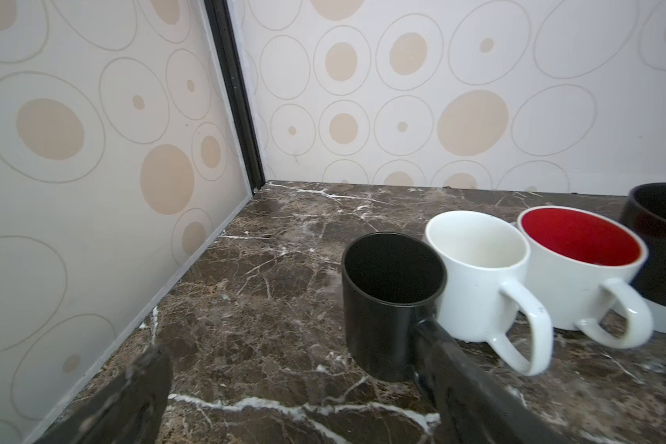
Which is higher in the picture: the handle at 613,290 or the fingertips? In the picture, the handle at 613,290 appears higher than the fingertips.
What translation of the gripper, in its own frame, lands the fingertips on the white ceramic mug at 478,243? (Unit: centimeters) Shift 18.5 cm right, 6.3 cm down and 16.5 cm forward.
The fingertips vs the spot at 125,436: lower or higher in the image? In the image, the fingertips appear higher than the spot at 125,436.
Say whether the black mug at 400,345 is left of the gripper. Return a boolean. false
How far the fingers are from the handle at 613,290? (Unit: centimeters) It measures 26.6 cm.
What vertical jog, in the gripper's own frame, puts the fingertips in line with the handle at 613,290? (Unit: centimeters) The up/down move of the end effector in its own frame that lines it up with the handle at 613,290 is 5.5 cm down.
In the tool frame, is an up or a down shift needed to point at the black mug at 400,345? In the gripper's frame, the vertical direction toward the black mug at 400,345 is down.
